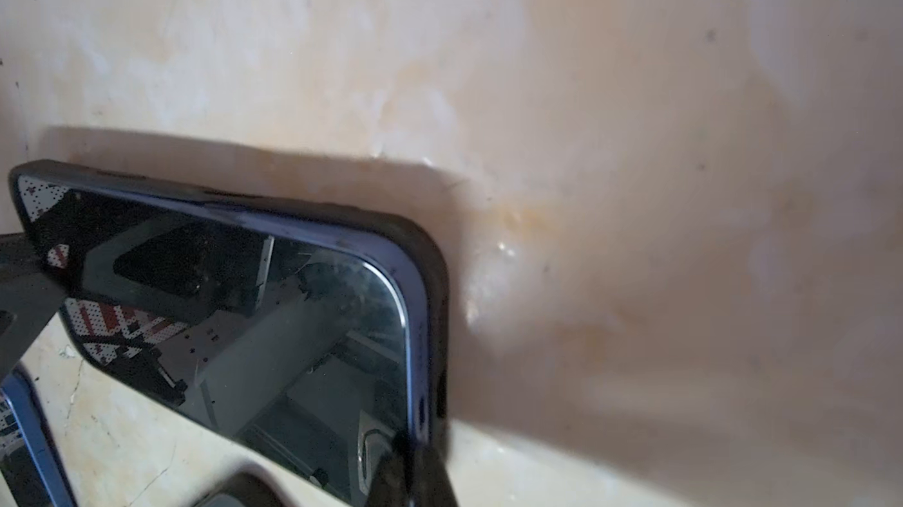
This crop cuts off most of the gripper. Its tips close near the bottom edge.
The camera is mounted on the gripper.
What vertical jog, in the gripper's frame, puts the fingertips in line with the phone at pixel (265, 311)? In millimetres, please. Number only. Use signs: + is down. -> -27
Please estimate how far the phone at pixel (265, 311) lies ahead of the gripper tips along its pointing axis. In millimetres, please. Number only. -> 23
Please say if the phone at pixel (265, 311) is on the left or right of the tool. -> left
